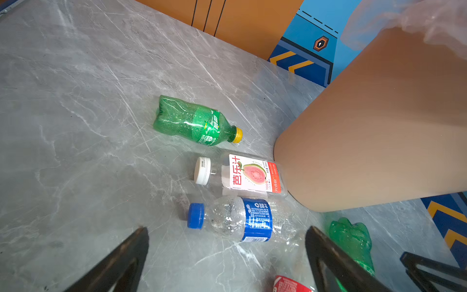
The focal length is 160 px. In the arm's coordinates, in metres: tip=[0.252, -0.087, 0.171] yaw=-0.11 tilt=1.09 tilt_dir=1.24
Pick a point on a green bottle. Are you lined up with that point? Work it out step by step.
Green bottle: at (194, 121)
Going straight down, the gripper lands at: (177, 250)
Error right in the picture ≈ -0.009 m, ignoring height (the point only appears right of the landing spot because of the viewpoint)
Error up in the picture ≈ 0.162 m
Picture right, in the arm's axes = (cos(yaw), sin(yaw)) = (cos(-0.11), sin(-0.11)) = (0.994, -0.110)
Picture up, in the arm's axes = (-sin(yaw), cos(yaw)) = (0.110, 0.994)
Move = error right · picture right + error up · picture up = -0.009 · (0.994, -0.110) + 0.162 · (0.110, 0.994) = (0.009, 0.162) m
Goal = tip + move = (0.252, -0.087) + (0.009, 0.162) = (0.261, 0.075) m
Length of the move = √(0.009² + 0.162²) = 0.162 m
Lined up (within 0.02 m)? 0.162 ≥ 0.02, so no
